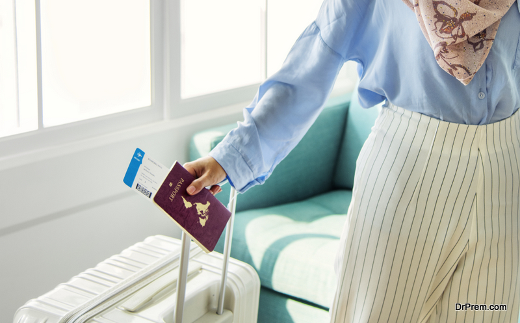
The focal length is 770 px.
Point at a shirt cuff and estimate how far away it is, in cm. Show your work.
Position in the image: (234, 166)
Edges: (218, 144), (249, 187)
Size in the image = √((249 - 218)² + (187 - 144)²) = 53 px
Actual size ≈ 8.8 cm
Distance = focal length × actual size / size in the image = 770 × 8.8 / 53 = 127.8 cm
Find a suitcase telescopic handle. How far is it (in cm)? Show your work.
Position in the image: (227, 249)
Edges: (219, 314), (232, 186)
Size in the image = √((232 - 219)² + (314 - 186)²) = 129 px
Actual size ≈ 24.6 cm
Distance = focal length × actual size / size in the image = 770 × 24.6 / 129 = 146.8 cm
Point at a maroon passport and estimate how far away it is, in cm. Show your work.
Position in the image: (192, 208)
Edges: (166, 178), (218, 240)
Size in the image = √((218 - 166)² + (240 - 178)²) = 81 px
Actual size ≈ 12.7 cm
Distance = focal length × actual size / size in the image = 770 × 12.7 / 81 = 120.7 cm
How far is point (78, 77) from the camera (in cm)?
189.6
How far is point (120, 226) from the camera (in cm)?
201.3
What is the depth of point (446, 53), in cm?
118.6
